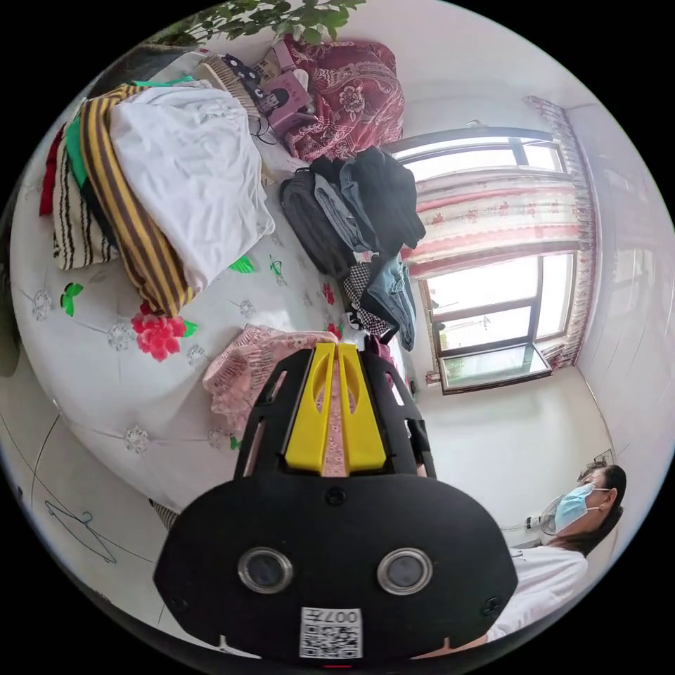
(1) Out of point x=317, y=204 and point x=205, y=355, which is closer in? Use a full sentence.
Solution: For point x=317, y=204 versus point x=205, y=355, closer to the camera is point x=205, y=355.
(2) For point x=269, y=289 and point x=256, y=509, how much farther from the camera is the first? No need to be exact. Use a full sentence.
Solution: The camera's distance to point x=269, y=289 is greater than its distance to point x=256, y=509 by 469 mm.
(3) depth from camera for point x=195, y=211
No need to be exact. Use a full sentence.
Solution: The camera's distance to point x=195, y=211 comes out to 192 mm.
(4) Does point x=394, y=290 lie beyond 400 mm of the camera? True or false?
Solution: True
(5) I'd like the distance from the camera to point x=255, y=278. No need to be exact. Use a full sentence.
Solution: The distance between the lens and point x=255, y=278 is 466 mm.
